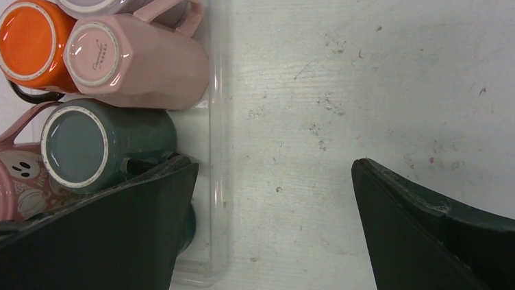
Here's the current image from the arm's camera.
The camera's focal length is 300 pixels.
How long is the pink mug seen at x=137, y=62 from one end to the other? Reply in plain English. 11.9 centimeters end to end.
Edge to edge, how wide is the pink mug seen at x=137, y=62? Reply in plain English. I'd estimate 7.8 centimeters.
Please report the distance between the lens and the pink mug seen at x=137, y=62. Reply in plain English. Roughly 22.1 centimeters from the viewpoint.
